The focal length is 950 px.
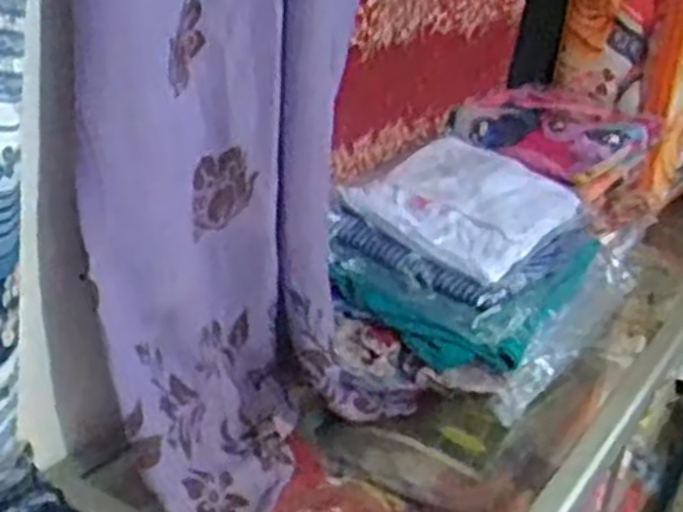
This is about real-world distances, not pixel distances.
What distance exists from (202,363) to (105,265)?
0.178 metres

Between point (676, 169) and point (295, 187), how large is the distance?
0.908m

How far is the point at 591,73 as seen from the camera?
148.3 centimetres

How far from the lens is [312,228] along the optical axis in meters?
0.832

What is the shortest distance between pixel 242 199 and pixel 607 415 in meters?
0.729

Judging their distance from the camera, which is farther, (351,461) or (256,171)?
(351,461)

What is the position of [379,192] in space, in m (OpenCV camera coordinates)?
(0.041, -0.069, 1.037)

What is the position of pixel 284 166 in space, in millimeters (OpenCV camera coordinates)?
(-47, -74, 785)

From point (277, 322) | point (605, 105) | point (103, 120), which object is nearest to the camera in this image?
point (103, 120)

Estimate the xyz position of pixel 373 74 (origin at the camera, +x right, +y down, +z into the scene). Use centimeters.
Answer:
(3.5, -19.8, 103.7)

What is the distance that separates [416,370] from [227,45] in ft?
1.308

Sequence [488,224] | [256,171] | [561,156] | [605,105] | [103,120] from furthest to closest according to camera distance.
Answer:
1. [605,105]
2. [561,156]
3. [488,224]
4. [256,171]
5. [103,120]

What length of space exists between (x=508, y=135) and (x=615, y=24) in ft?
1.152

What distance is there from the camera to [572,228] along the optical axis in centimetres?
112.4

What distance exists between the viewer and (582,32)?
148.0 cm

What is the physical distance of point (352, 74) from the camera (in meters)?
0.997

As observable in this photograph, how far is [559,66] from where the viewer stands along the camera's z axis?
4.975ft

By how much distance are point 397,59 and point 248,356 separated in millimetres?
385

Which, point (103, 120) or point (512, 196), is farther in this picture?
point (512, 196)

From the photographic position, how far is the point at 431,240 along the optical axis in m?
0.971

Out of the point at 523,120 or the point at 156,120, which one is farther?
the point at 523,120

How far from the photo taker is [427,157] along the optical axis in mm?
1156

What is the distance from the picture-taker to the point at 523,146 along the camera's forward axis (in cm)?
123.2
